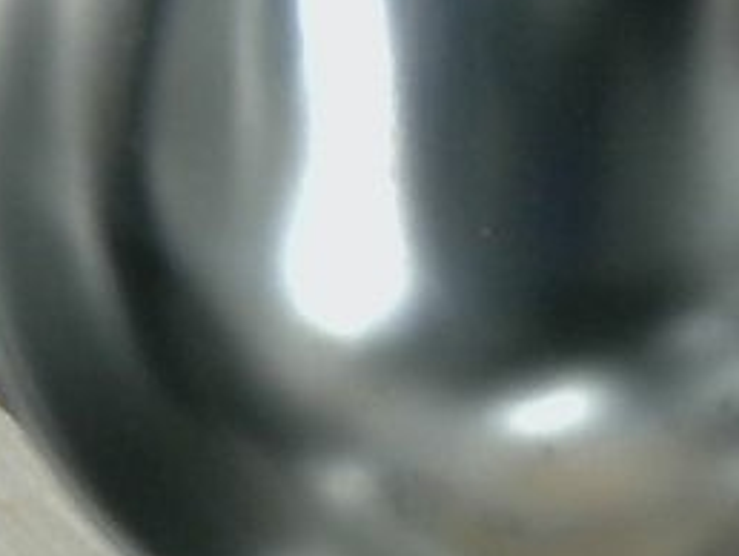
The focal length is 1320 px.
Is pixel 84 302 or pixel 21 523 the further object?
pixel 21 523

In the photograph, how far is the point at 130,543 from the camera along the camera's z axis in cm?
8.4

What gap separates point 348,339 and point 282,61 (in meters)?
0.017

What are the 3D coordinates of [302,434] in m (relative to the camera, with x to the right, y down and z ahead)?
(-0.004, 0.010, 0.082)

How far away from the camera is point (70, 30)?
0.281ft

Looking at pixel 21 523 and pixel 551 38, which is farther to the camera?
pixel 21 523

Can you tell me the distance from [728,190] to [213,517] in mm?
38

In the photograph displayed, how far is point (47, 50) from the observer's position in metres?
0.086

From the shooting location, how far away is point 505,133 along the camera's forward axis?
82 millimetres

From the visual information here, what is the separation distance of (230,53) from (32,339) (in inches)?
0.89

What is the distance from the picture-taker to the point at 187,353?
83mm

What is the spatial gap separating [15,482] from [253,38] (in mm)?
270

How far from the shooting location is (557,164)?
0.269ft

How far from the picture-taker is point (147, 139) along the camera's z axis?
0.273ft

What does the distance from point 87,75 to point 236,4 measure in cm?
1.1

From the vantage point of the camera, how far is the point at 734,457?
81 mm

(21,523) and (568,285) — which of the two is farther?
(21,523)

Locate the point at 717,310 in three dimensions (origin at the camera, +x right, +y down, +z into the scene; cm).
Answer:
(2.2, 0.2, 8.2)

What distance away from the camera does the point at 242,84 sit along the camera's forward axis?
3.22 inches

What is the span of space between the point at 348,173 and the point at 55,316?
0.070 feet

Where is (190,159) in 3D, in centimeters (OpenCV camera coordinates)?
(-1.1, -0.7, 8.2)
